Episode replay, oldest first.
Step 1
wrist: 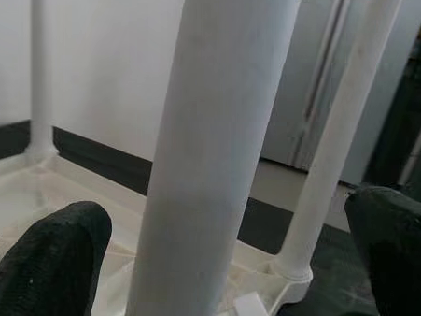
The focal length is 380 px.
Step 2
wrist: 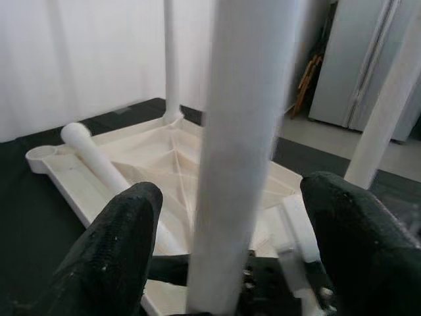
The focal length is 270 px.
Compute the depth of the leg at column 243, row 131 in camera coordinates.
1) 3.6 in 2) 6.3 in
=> 1)
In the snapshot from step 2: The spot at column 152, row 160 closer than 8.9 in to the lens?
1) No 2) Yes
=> 1)
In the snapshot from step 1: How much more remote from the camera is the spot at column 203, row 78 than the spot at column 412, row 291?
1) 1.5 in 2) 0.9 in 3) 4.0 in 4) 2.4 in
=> 2)
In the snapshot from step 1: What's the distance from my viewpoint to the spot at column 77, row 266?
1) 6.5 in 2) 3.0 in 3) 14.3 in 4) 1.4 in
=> 2)
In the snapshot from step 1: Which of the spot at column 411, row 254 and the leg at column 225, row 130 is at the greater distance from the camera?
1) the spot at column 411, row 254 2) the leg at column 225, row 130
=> 2)
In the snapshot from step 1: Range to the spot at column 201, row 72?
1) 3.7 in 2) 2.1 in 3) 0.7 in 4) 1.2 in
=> 1)
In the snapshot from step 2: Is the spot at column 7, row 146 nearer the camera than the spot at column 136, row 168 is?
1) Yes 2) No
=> 2)
